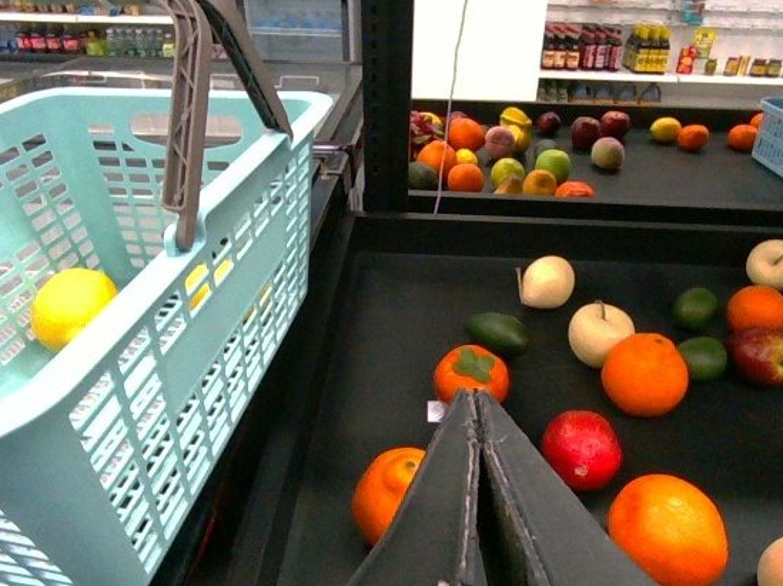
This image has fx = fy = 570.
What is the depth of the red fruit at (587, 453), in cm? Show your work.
True size ≈ 7.9 cm
Edges: (555, 416), (611, 479)
Size in the image = √((611 - 555)² + (479 - 416)²) = 84 px
Distance from the camera = focal length × true size / size in the image = 570 × 7.9 / 84 = 53.6 cm
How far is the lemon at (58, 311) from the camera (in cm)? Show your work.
True size ≈ 7.2 cm
Edges: (34, 336), (99, 270)
Size in the image = √((99 - 34)² + (336 - 270)²) = 93 px
Distance from the camera = focal length × true size / size in the image = 570 × 7.2 / 93 = 44.1 cm
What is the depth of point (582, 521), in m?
0.069
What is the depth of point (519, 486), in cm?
7.4
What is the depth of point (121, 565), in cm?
27.5
